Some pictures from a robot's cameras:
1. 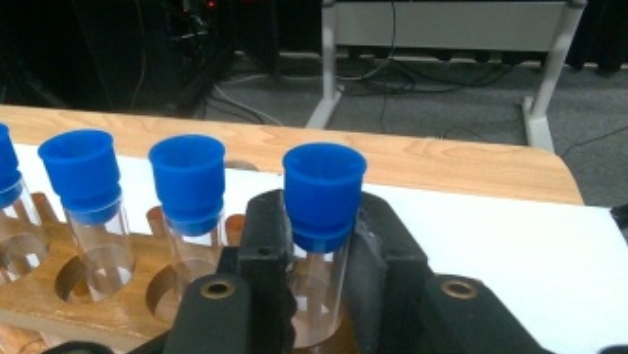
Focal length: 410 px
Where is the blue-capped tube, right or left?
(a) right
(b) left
(b)
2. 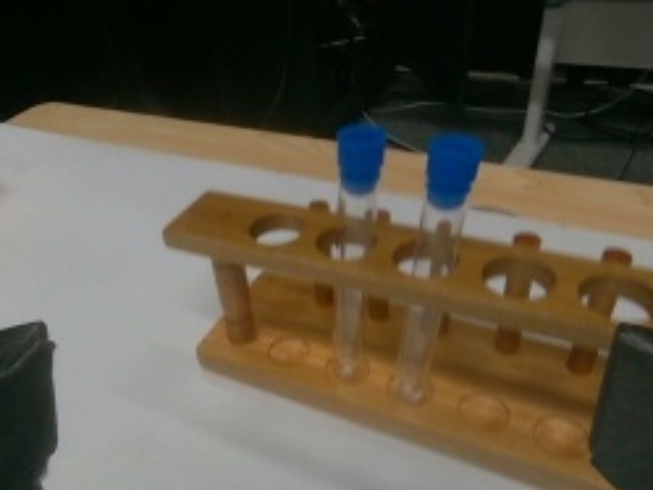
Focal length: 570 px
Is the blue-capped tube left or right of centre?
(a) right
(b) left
(a)
